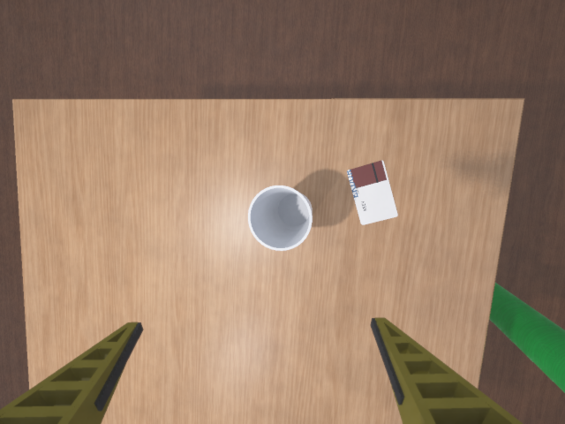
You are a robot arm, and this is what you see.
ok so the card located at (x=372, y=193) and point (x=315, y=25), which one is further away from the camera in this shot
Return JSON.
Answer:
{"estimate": "point (x=315, y=25)"}
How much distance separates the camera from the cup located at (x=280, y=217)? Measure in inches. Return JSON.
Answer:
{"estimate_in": 17.8}
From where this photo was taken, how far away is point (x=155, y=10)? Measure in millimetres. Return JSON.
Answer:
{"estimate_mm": 1280}
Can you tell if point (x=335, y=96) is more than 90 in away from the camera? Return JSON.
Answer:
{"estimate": false}
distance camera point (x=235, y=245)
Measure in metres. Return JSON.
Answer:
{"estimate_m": 0.478}
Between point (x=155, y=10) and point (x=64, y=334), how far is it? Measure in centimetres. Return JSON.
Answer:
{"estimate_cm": 136.6}
